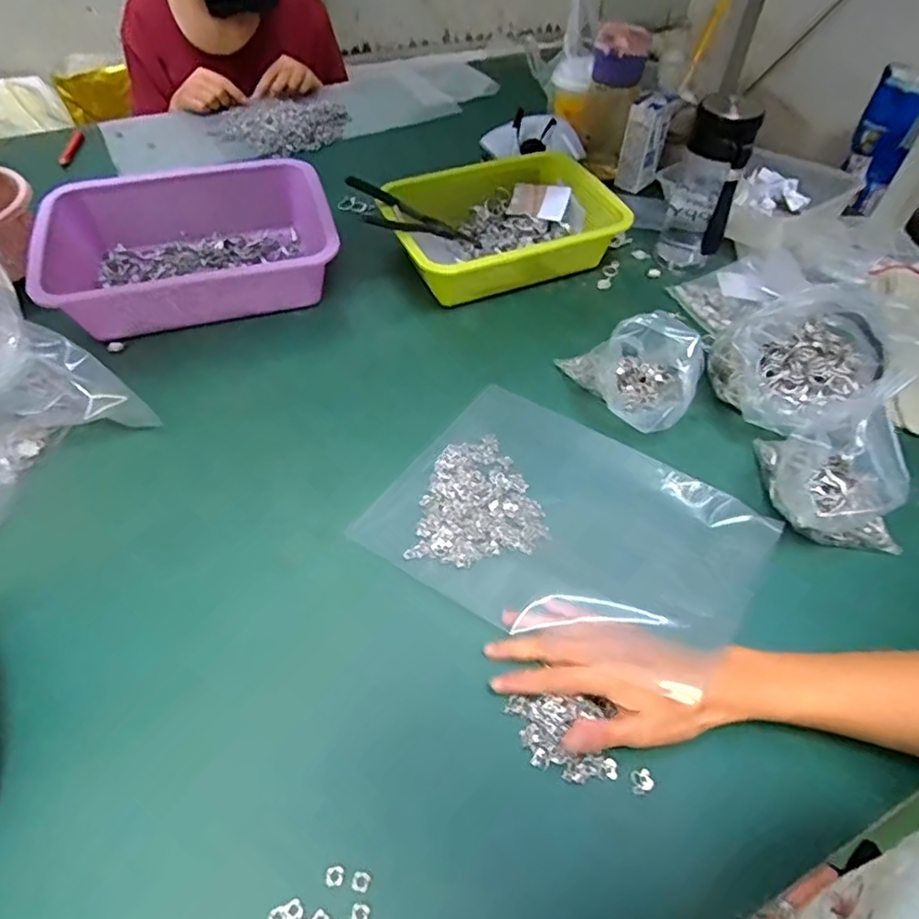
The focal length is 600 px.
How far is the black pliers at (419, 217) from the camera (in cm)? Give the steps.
Edges: (345, 179), (476, 243)
Physical size across the view: about 17.2 cm
Apparent size = sqrt((476 - 345)^2 + (243 - 179)^2) = 146 px
Distance from the camera = focal length * physical size / apparent size = 600 * 17.2 / 146 = 70.7 cm
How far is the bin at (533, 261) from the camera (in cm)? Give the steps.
Edges: (403, 250), (624, 203)
Physical size across the view: about 27.8 cm
Apparent size = sqrt((624 - 403)^2 + (250 - 203)^2) = 226 px
Distance from the camera = focal length * physical size / apparent size = 600 * 27.8 / 226 = 73.8 cm
